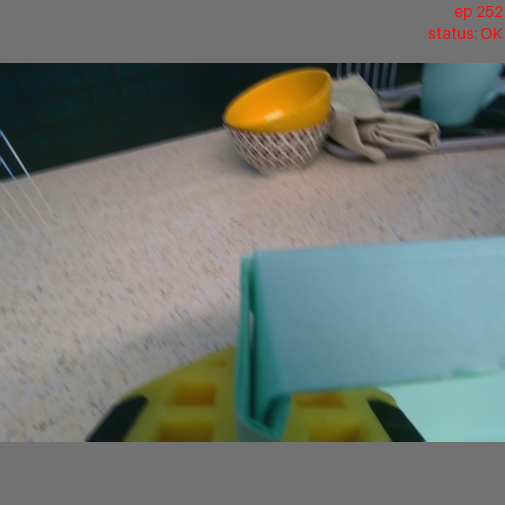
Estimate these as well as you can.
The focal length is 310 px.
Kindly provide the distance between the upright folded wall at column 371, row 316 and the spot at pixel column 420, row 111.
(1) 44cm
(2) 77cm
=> (1) 44cm
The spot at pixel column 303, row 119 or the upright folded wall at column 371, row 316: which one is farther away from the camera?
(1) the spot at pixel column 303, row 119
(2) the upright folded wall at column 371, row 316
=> (1) the spot at pixel column 303, row 119
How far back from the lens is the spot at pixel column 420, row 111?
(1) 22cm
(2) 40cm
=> (2) 40cm
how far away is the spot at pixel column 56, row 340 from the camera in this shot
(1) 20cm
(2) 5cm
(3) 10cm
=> (1) 20cm
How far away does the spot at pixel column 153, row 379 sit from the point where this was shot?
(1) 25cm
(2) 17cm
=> (2) 17cm
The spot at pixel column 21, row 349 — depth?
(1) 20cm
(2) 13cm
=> (1) 20cm
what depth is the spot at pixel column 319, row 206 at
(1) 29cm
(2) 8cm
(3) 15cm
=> (1) 29cm
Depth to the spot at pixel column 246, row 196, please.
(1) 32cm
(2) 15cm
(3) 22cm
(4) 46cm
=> (1) 32cm
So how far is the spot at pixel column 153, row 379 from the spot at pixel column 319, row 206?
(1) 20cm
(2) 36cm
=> (1) 20cm
